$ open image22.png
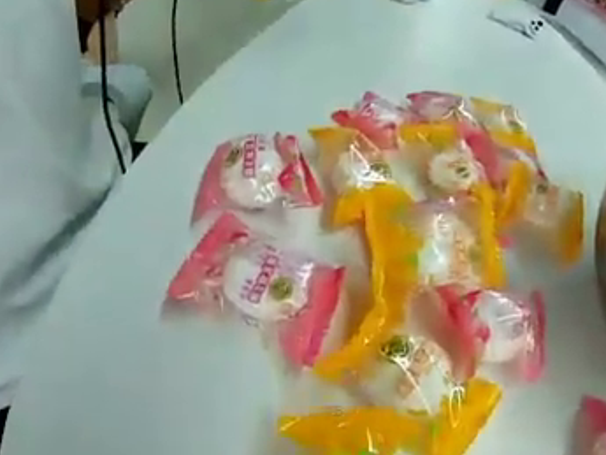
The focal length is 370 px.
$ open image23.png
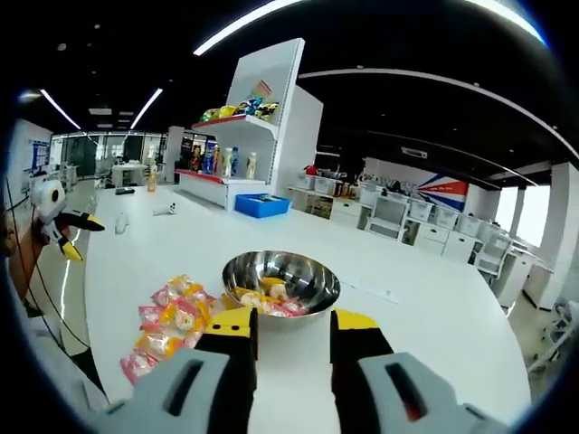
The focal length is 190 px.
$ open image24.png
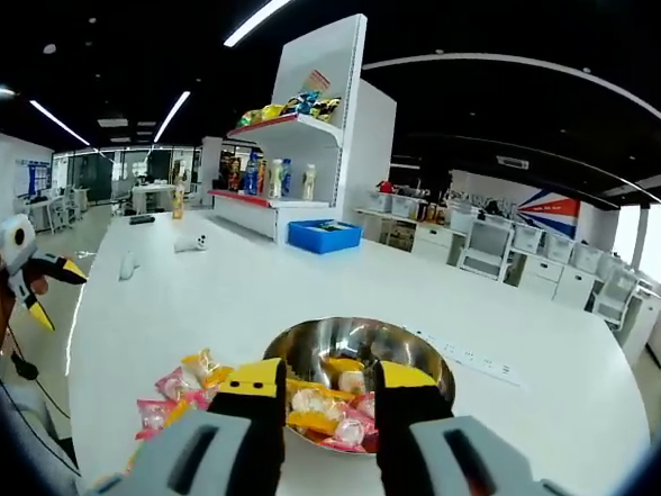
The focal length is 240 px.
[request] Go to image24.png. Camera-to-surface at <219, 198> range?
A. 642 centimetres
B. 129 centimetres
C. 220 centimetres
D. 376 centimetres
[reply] B
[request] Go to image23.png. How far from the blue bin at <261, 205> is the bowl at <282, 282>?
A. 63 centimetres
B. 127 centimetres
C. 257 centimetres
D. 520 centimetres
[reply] A
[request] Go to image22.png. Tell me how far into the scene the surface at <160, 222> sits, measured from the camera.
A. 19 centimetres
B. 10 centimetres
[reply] A
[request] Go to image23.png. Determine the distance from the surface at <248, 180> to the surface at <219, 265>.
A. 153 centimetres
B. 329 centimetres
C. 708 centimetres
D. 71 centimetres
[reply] D
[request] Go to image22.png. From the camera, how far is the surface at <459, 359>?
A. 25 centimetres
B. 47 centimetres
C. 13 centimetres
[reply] C
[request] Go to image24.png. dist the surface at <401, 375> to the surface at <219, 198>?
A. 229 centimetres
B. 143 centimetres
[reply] B
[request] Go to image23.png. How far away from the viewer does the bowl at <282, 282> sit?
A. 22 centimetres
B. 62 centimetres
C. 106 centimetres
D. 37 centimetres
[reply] D
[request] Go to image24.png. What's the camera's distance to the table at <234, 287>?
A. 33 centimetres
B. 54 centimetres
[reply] B
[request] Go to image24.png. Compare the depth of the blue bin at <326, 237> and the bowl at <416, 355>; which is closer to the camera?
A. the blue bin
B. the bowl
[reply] B
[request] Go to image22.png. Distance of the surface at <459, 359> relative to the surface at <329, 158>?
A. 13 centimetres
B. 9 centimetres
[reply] A
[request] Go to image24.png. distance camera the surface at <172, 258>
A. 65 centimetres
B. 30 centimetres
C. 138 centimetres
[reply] A
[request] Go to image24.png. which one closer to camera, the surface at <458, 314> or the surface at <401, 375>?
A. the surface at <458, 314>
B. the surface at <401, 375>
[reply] B
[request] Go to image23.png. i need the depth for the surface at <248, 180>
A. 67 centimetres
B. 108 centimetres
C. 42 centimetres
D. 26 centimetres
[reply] B
